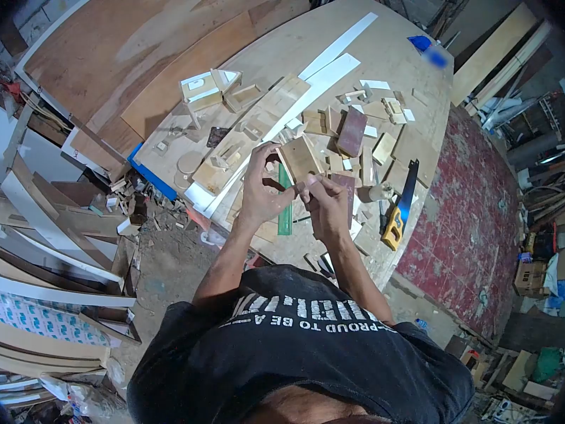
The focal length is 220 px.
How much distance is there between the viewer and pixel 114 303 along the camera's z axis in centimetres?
117.5

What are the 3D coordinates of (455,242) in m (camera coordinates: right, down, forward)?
(1.633, 0.275, 1.560)

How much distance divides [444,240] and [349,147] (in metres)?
1.50

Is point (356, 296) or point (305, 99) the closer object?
point (356, 296)

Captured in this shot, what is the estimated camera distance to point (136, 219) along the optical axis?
132.0 centimetres

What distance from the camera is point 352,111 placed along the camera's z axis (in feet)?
2.68

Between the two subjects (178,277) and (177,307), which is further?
(178,277)

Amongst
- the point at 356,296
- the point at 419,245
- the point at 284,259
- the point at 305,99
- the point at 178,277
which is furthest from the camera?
the point at 419,245

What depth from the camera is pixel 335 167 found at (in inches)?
31.28

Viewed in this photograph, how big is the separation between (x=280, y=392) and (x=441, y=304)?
2.06 meters

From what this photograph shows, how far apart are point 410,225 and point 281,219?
1.831 ft

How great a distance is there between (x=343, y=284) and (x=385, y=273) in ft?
1.67

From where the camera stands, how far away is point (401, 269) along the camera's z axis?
1431 mm

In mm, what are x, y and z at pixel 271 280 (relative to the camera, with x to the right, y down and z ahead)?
(-21, 133, 408)

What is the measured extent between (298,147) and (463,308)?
8.152ft

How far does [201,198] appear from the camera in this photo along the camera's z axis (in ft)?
2.31

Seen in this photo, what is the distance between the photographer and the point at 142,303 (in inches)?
50.05

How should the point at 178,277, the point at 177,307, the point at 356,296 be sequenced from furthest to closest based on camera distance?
the point at 178,277 → the point at 356,296 → the point at 177,307

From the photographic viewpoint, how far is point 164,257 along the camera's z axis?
1.38 meters

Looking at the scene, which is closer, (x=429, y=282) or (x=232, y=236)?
(x=232, y=236)

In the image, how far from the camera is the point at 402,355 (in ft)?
0.63

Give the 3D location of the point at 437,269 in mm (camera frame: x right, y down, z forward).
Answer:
(1354, 485, 1500)

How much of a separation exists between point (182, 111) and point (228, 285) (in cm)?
71.9
